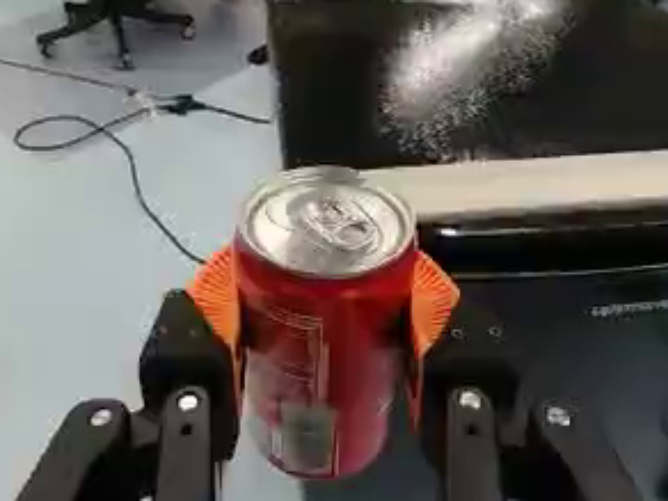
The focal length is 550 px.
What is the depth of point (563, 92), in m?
0.482
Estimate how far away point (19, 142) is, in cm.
176.8
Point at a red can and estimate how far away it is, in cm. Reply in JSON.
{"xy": [314, 353], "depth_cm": 16.8}
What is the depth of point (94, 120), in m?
1.871
